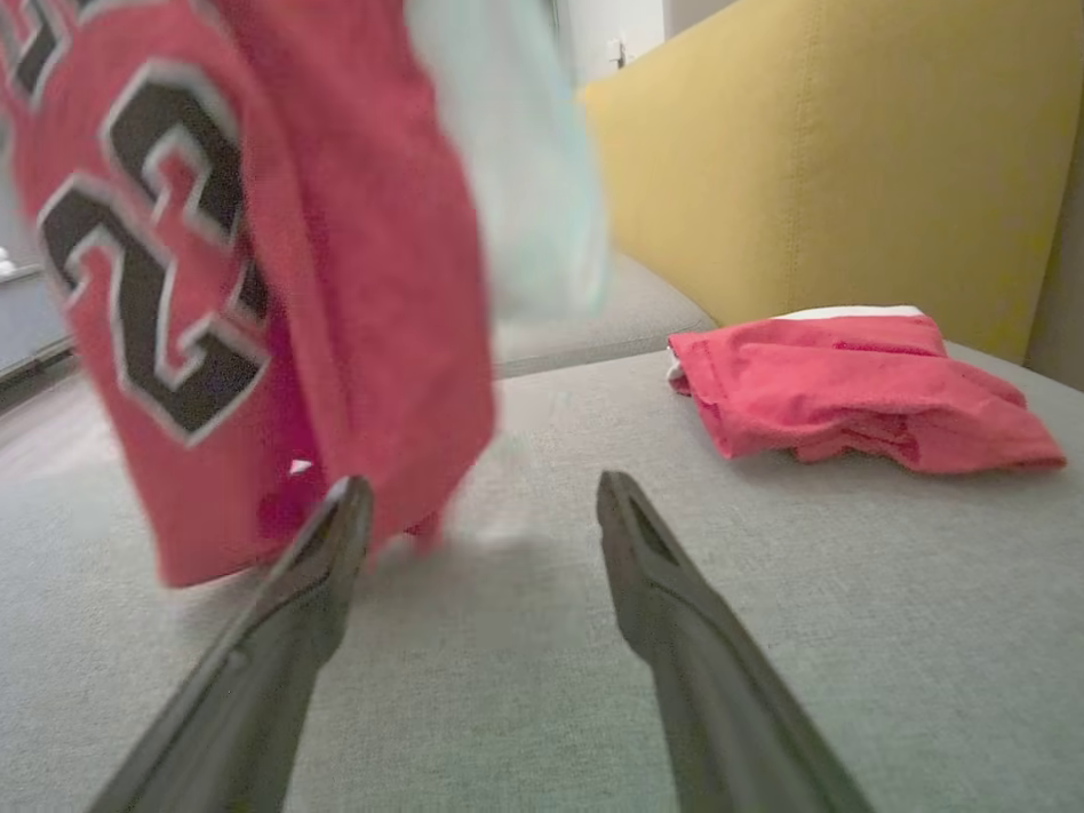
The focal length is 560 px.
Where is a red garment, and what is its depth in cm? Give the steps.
Position in the image: (823, 385)
Endpoints: (690, 394), (1022, 394)
Apparent size = 1022 - 690 = 332 px
Physical size ≈ 16.2 cm
Distance from the camera = focal length * physical size / apparent size = 560 * 16.2 / 332 = 27.3 cm
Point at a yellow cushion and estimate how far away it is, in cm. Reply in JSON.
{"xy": [834, 140], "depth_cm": 51.9}
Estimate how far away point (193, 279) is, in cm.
19.1
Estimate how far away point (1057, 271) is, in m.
0.569
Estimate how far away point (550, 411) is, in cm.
40.4
